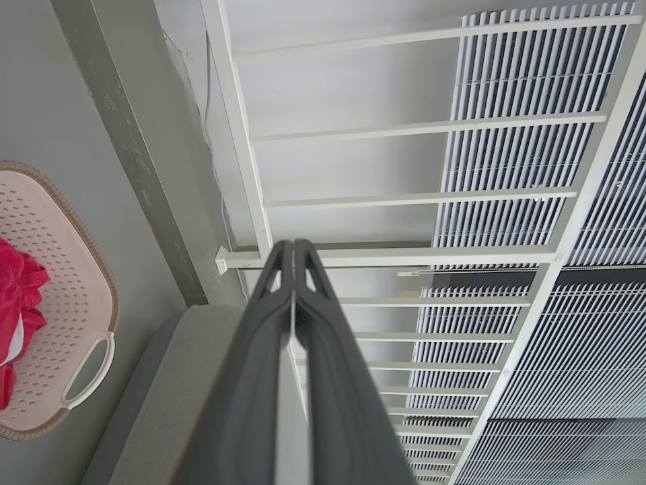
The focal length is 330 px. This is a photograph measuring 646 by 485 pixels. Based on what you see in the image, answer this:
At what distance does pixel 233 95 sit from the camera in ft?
2.341

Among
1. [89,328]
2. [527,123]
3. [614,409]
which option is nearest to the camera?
[89,328]

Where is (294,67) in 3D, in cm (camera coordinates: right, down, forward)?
(-8.0, -49.3, 90.1)

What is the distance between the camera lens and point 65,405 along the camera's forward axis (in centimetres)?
36.5

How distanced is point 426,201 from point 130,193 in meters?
0.726

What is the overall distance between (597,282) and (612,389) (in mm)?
618

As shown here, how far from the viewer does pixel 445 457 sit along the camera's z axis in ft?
5.563

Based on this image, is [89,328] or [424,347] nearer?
[89,328]

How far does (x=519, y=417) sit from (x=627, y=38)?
1511mm

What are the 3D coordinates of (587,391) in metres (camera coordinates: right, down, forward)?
(1.067, 0.602, 1.433)

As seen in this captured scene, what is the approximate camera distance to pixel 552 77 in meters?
0.737

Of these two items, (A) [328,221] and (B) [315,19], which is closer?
(B) [315,19]

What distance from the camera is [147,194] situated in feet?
2.349

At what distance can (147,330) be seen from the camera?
0.747 m

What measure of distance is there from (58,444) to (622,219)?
1476mm

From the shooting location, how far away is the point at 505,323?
121.1 cm

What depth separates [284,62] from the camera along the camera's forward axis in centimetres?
88.8

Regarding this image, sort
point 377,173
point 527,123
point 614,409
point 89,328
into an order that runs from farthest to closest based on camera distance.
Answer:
point 614,409 → point 377,173 → point 527,123 → point 89,328

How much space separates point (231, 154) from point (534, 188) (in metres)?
0.847

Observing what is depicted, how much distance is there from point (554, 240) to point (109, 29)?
1174 mm

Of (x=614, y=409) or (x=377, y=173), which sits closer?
(x=377, y=173)

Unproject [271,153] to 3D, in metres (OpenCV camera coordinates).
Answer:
(-0.167, -0.290, 1.042)

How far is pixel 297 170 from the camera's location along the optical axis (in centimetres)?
108.6
